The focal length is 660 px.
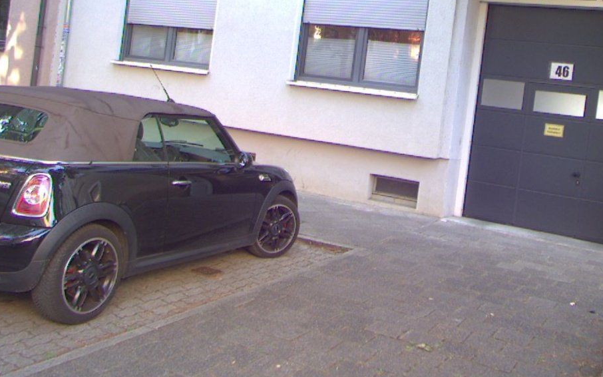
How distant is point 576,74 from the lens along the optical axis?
28.1 feet

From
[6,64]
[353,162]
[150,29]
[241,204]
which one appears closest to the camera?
[241,204]

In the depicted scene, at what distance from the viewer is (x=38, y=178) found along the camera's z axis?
13.7ft

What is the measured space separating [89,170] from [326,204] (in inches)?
215

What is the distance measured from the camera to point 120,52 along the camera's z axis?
12.0 m

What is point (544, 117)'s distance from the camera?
877 centimetres

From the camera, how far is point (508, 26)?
355 inches

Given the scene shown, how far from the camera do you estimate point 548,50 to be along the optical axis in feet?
28.6

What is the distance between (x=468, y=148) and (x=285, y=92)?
9.64 feet

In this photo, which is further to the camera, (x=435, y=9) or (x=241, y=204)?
(x=435, y=9)

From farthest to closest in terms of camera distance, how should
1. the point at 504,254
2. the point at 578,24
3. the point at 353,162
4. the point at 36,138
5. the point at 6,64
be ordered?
1. the point at 6,64
2. the point at 353,162
3. the point at 578,24
4. the point at 504,254
5. the point at 36,138

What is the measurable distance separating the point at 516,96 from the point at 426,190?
1839 millimetres

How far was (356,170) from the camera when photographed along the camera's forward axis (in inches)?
385

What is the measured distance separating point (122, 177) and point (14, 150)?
0.67 metres

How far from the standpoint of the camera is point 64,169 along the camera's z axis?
433 cm

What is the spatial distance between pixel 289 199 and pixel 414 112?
2967 mm

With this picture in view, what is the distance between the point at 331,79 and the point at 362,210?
79.2 inches

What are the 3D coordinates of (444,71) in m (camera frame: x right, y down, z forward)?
(1.97, -1.54, 8.81)

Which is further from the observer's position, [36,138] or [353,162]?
[353,162]

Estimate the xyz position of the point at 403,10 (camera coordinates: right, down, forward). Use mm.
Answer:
(1474, -2449, 9167)

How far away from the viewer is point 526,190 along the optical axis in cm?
897

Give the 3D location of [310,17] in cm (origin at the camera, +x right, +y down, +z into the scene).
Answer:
(15, -252, 999)

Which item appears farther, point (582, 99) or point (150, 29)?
point (150, 29)
